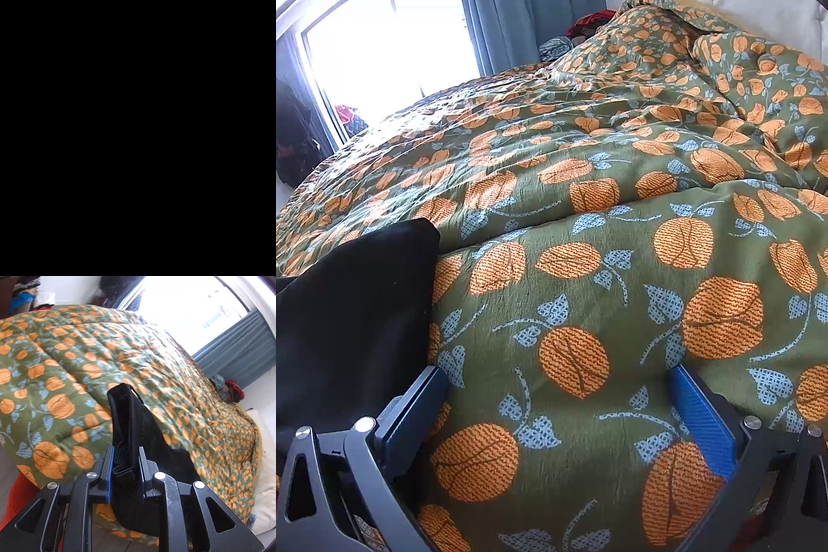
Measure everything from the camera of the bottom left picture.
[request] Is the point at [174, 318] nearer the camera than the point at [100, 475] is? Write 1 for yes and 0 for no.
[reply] 0
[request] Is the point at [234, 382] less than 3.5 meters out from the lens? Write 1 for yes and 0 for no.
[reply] 1
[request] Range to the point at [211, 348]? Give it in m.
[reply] 1.80 meters.
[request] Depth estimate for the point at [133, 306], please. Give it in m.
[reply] 2.04 meters.
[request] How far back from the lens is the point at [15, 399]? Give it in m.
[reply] 0.14 meters.
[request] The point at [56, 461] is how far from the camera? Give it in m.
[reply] 0.15 meters.
